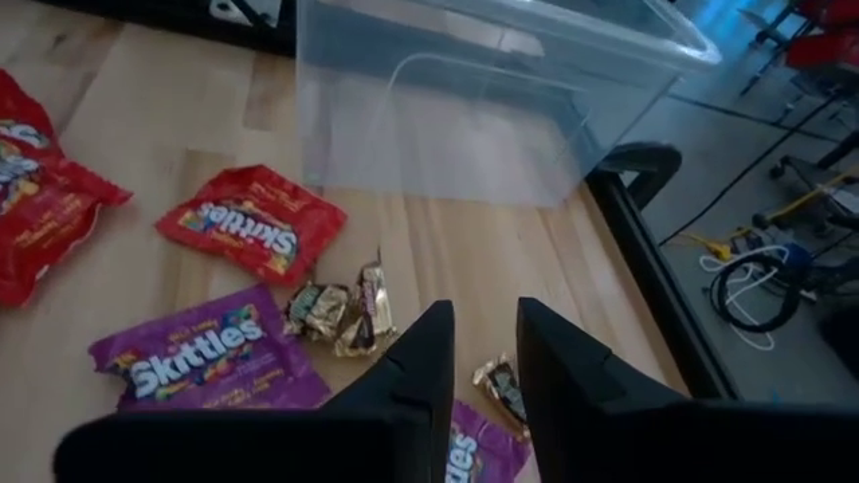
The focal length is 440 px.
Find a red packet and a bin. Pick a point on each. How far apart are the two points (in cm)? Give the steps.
Red packet: at (255, 220), depth ≈ 24.6 cm
Bin: at (473, 98), depth ≈ 25.4 cm
Offset across the image ≈ 14.2 cm
Depth offset = 25.4 − 24.6 = 0.8 cm
Straight-line distance = √(offset across the image² + depth offset²) = √(14.2² + 0.8²) = 14.2 cm
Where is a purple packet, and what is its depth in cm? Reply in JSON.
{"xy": [210, 356], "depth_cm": 19.8}
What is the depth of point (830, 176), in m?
2.651
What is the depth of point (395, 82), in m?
0.237
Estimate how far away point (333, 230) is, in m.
0.267
